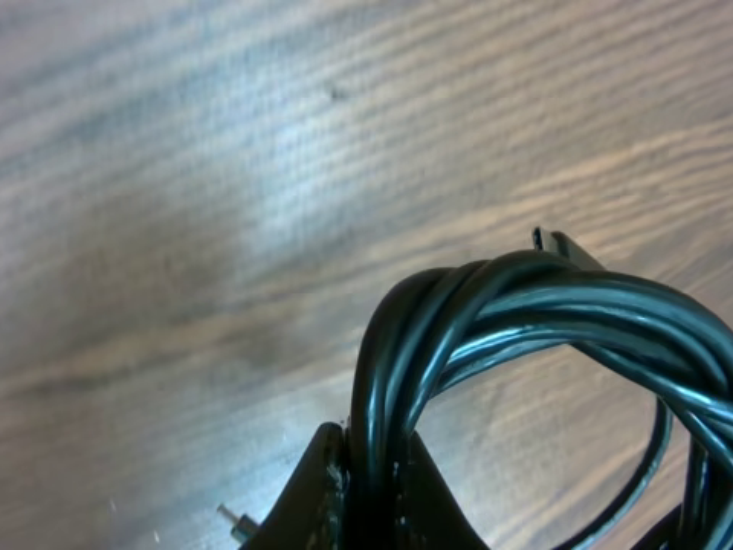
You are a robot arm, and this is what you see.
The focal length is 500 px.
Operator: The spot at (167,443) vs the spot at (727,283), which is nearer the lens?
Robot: The spot at (167,443)
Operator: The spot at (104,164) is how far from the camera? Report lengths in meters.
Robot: 0.186 meters
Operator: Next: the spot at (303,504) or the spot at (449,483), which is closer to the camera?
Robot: The spot at (303,504)
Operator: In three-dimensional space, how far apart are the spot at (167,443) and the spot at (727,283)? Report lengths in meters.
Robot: 0.313 meters
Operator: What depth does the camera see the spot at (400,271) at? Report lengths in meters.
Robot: 0.225 meters
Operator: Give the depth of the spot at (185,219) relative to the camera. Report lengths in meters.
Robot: 0.196 meters
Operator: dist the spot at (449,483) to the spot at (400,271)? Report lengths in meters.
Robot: 0.111 meters
